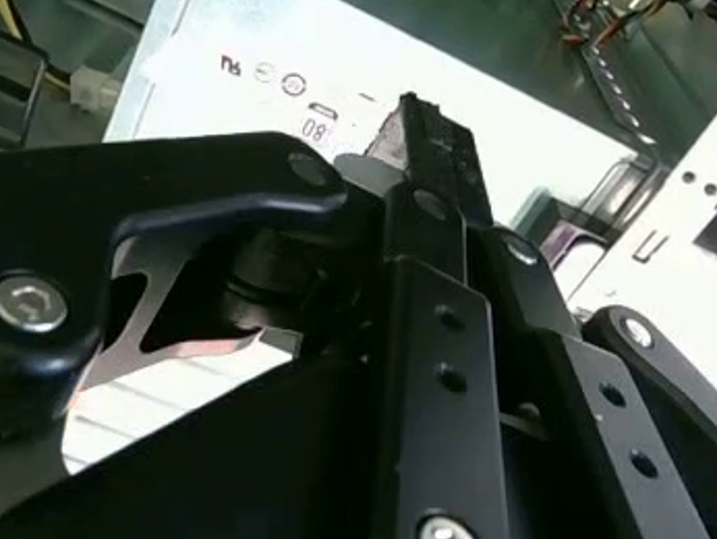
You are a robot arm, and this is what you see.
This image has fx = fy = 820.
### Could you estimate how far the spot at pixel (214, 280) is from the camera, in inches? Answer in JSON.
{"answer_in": 4.4}

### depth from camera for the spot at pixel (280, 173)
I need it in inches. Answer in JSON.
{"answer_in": 4.3}

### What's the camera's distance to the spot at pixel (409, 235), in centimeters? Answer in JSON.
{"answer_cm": 11.2}

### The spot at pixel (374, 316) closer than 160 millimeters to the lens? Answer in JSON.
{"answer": true}

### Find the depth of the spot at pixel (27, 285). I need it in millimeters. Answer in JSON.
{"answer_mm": 75}

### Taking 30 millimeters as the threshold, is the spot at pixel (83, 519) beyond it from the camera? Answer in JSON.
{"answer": true}

